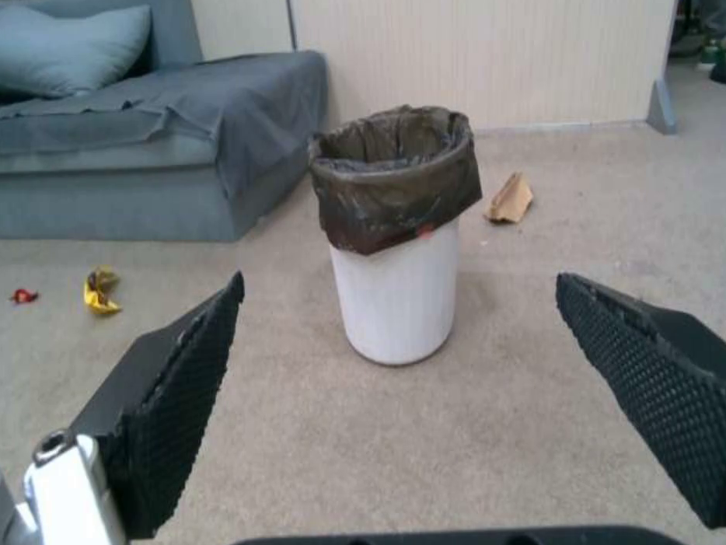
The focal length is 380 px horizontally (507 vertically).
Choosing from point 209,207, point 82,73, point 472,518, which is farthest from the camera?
point 82,73

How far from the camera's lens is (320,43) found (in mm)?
1551

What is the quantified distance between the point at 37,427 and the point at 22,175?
847 mm

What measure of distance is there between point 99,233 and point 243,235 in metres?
0.48

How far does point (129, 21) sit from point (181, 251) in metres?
0.88

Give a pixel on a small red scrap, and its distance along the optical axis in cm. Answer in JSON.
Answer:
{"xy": [23, 296], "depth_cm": 91.6}

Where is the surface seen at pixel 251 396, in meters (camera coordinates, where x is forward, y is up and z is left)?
(0.598, -0.146, 0.174)

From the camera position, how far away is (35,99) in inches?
48.45

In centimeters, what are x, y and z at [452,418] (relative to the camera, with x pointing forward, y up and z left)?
(52.1, -15.0, -12.2)

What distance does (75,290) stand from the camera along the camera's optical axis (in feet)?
3.06

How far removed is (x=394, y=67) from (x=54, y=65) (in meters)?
1.17

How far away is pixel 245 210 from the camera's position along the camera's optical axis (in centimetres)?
108.8

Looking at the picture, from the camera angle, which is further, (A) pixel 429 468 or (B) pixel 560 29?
(B) pixel 560 29

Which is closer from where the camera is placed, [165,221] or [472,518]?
[472,518]

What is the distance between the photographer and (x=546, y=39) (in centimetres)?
137.5

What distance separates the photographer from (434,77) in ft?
4.95

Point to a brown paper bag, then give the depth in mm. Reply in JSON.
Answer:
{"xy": [510, 200], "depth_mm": 986}

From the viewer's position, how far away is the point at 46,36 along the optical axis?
1295 millimetres

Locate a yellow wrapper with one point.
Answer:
(100, 289)

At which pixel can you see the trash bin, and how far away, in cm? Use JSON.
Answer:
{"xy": [396, 239], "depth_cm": 51.9}

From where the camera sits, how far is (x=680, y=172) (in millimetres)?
1036
